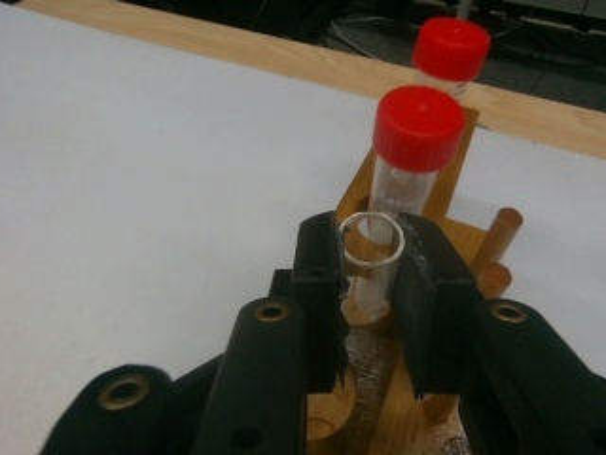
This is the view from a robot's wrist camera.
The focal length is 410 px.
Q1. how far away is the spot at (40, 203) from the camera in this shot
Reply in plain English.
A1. Its depth is about 0.27 m.

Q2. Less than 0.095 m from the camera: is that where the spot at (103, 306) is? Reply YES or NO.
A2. NO

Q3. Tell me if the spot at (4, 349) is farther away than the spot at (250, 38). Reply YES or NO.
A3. NO

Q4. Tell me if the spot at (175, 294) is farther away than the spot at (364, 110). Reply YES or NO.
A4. NO

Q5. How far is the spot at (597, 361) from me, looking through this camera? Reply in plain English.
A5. Around 0.18 m.

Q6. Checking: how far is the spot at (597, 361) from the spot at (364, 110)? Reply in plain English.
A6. Approximately 0.22 m.

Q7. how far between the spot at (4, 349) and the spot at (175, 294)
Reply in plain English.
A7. Roughly 0.08 m.

